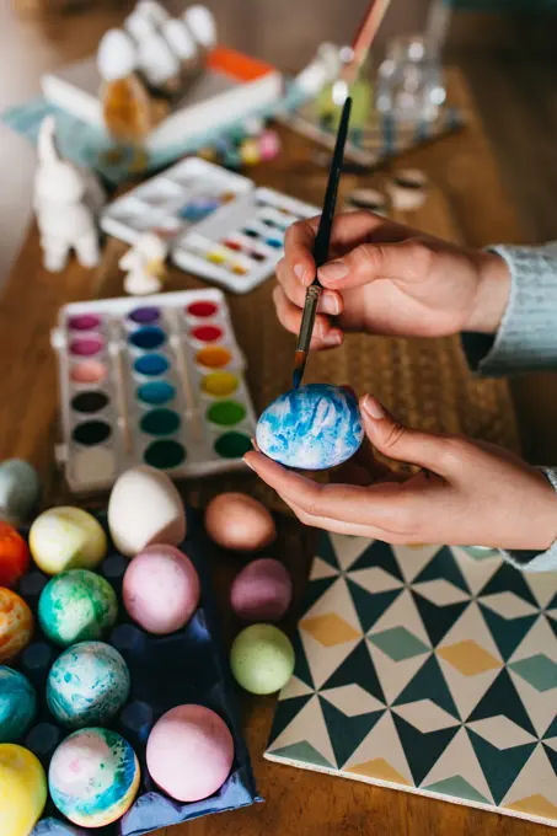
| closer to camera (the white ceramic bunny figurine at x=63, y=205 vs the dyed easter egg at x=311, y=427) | The dyed easter egg. |
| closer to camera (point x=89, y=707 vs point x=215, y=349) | Point x=89, y=707. |
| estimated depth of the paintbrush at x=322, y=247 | 67 centimetres. |
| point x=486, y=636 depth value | 66 centimetres. |
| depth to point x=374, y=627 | 66 centimetres. |
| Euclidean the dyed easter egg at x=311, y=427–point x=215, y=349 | 21 centimetres. |
